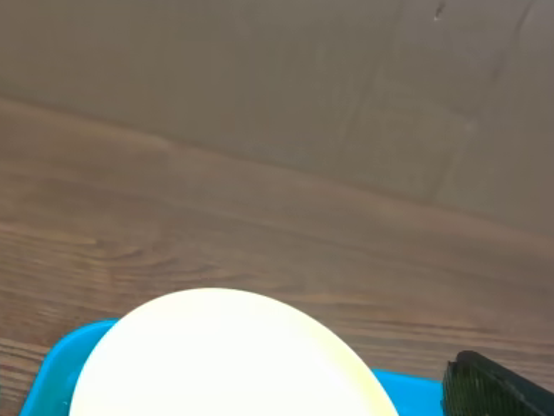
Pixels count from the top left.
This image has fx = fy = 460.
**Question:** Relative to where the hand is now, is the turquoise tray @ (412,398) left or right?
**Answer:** right

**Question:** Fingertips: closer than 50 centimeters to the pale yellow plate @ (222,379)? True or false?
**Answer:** true

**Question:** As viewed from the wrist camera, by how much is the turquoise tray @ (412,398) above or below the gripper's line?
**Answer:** down 18.8 centimeters

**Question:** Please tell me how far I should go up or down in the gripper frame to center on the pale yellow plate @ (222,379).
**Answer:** down 15.2 centimeters

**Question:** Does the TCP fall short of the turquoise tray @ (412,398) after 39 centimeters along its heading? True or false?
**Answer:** false

